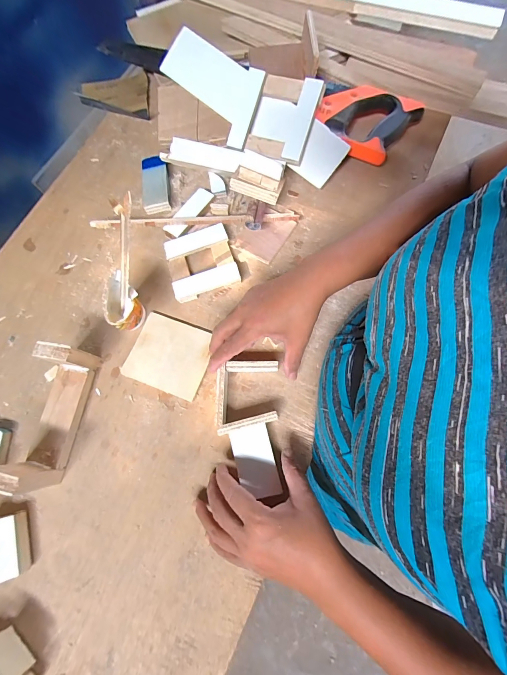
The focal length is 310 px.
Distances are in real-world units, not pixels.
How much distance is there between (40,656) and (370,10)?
98.7cm

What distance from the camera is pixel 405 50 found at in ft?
1.65

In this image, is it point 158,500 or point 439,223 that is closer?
point 439,223

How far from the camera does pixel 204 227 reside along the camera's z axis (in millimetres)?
447

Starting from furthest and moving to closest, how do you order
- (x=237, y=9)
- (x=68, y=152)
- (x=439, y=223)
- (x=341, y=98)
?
(x=68, y=152)
(x=237, y=9)
(x=341, y=98)
(x=439, y=223)

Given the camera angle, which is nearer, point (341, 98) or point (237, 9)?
point (341, 98)

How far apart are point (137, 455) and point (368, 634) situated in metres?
0.28

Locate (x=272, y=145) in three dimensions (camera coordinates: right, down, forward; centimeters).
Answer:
(2.8, -28.6, 46.7)

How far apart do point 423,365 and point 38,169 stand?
0.94 meters

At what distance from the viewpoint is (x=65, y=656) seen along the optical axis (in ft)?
1.05

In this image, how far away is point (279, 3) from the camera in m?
0.53

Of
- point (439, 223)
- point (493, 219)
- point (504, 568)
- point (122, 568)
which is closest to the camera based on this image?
point (504, 568)

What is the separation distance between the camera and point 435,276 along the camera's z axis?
20.9 cm

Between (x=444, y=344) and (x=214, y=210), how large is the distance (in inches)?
14.71

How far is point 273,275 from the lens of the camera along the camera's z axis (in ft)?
1.44

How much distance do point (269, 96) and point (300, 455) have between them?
19.81 inches

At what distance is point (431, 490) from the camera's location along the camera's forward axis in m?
0.18

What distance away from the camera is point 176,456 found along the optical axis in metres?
0.37

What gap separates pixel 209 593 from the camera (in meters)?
0.33

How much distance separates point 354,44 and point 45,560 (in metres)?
0.84

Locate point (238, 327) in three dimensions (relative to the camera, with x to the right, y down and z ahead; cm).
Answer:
(-1.8, -1.1, 35.8)

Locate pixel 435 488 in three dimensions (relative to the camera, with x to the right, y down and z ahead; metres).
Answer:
(0.101, 0.084, 0.174)

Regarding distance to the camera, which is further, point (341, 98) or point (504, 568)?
point (341, 98)
